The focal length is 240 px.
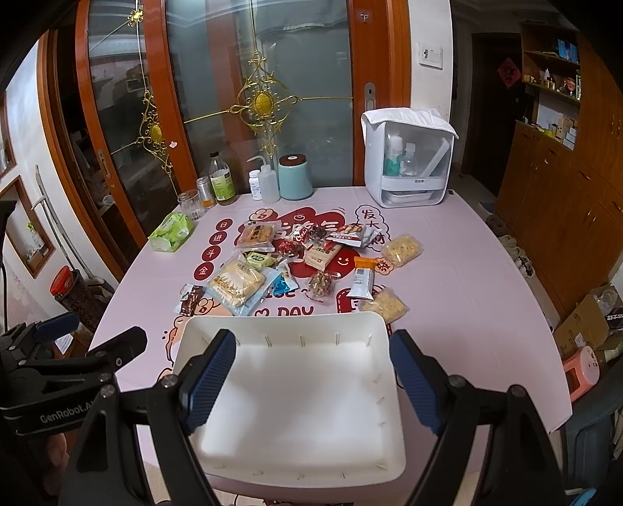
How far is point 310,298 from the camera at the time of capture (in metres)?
0.48

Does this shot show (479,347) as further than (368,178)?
No

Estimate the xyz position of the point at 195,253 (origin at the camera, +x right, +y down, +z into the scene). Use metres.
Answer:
(-0.331, -0.040, 0.616)

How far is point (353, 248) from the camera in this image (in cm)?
58.3

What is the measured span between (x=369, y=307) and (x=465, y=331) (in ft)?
0.69

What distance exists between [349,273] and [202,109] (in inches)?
29.16

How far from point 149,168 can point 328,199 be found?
78.5 cm

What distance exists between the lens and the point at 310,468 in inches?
9.95

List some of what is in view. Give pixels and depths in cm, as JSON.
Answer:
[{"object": "white tray", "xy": [288, 325], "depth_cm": 36.5}, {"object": "snacks", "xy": [321, 257], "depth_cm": 54.7}]

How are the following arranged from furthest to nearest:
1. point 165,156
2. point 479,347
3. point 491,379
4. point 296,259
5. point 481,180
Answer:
point 481,180 > point 165,156 > point 296,259 > point 479,347 > point 491,379

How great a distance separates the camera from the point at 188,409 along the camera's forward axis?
0.07m

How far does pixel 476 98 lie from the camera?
6.349ft

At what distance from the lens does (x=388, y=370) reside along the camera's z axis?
0.29m

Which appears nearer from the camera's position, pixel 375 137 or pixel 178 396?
pixel 178 396

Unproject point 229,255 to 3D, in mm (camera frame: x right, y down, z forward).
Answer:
(-216, -31, 597)

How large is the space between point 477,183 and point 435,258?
3015 millimetres

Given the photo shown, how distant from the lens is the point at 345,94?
0.62 m

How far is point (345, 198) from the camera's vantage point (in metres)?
0.76
